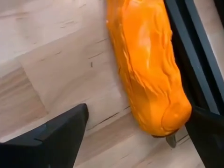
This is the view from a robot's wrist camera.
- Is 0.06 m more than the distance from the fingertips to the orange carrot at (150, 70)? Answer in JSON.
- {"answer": true}
